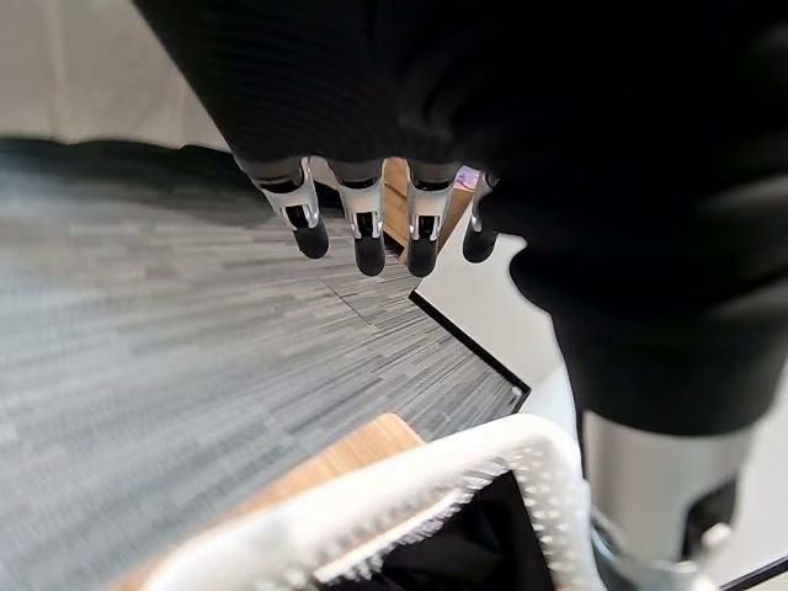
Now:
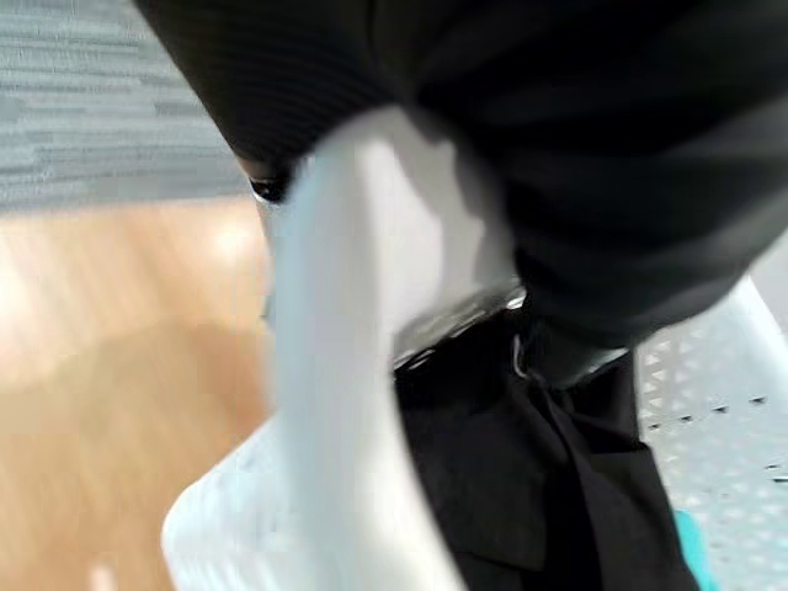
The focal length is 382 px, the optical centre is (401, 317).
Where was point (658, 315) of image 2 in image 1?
on the gripper
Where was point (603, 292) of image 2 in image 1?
on the gripper
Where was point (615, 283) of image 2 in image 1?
on the gripper
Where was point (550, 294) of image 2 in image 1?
on the gripper
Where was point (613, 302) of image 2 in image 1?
on the gripper
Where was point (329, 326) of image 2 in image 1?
out of view
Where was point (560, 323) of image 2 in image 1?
on the gripper
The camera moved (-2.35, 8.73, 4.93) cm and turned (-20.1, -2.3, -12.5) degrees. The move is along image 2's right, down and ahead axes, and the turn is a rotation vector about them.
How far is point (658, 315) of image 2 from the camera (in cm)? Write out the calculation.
Same point in image 1: it moves with the camera, so can't triangulate
Depth by eye ~ 6.5 cm
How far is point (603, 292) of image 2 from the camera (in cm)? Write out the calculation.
Same point in image 1: it moves with the camera, so can't triangulate
Depth by eye ~ 6.4 cm
